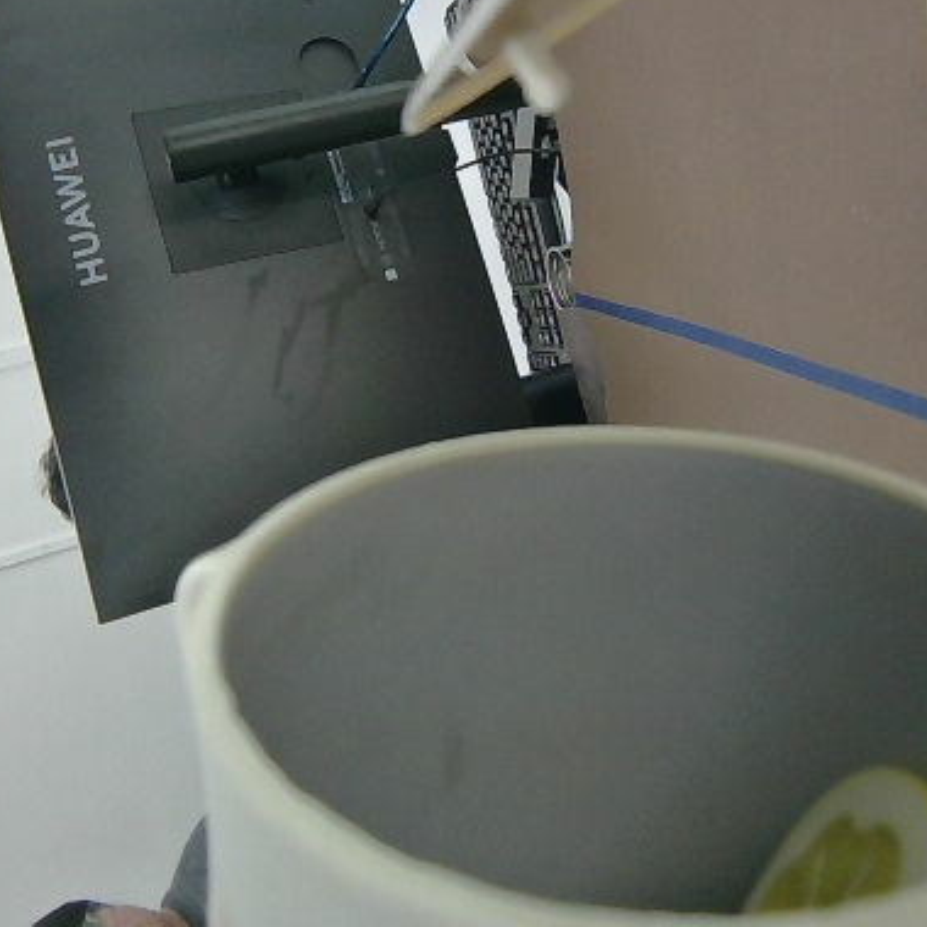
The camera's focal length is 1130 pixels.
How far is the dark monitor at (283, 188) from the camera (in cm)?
78.9
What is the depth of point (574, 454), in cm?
14.1
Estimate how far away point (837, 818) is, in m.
0.130
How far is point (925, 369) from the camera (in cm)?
43.4
